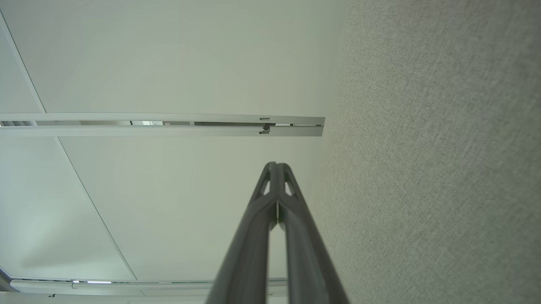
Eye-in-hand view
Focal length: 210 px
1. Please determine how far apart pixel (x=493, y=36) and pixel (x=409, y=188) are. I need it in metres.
0.121
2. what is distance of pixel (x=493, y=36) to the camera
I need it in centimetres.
11.0
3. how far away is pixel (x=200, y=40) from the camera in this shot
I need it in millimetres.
408
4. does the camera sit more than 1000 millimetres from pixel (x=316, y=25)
Nope
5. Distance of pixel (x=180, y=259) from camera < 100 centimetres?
Yep
